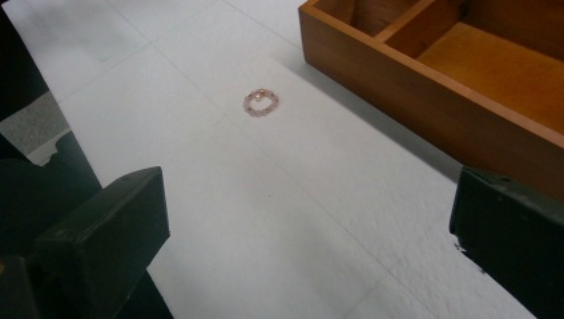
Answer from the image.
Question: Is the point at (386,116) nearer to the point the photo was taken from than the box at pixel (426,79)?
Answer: No

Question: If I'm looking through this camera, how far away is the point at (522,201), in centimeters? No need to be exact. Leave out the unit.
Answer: 7

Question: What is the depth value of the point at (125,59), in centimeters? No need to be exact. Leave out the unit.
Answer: 29

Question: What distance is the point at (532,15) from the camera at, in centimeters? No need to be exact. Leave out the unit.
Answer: 21

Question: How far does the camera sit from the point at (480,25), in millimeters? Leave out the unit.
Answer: 232

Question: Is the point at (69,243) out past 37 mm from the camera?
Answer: Yes

